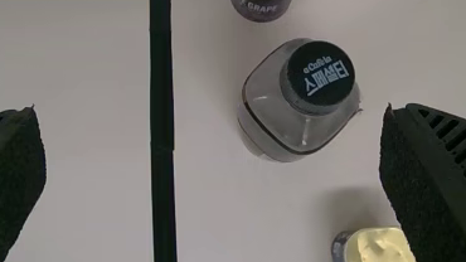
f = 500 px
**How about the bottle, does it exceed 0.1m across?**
Nope.

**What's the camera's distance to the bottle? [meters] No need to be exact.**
~0.27m.

